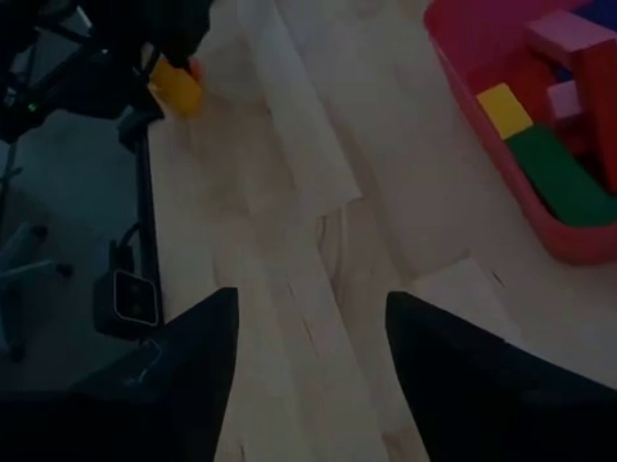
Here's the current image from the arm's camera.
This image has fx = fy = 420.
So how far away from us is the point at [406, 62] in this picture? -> I'd say 14.0 in.
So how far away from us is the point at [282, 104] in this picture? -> I'd say 15.7 in.
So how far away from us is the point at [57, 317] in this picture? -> I'd say 67.6 in.
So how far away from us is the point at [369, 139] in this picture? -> I'd say 13.3 in.
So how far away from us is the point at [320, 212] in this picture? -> I'd say 12.9 in.
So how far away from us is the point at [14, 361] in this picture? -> I'd say 67.7 in.
